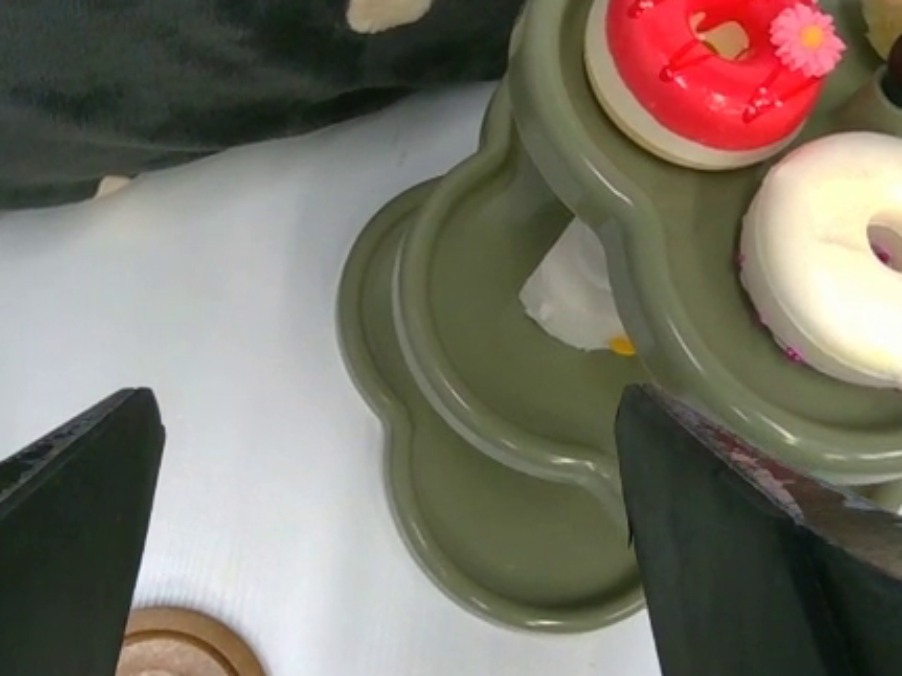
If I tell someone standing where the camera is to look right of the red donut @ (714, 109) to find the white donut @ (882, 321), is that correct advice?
Yes.
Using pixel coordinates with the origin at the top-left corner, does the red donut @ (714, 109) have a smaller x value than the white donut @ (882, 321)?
Yes.
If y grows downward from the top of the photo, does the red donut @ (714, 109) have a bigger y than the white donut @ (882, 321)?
No.
